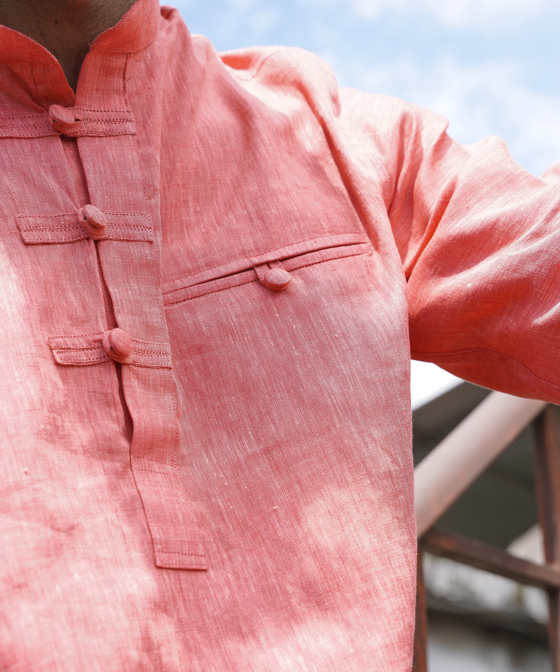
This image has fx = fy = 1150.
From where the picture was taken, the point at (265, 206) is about 722 mm away.
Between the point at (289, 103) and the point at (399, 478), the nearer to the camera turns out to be the point at (399, 478).
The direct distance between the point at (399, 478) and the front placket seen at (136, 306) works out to 181 mm.
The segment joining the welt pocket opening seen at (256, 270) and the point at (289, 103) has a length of 154 mm.
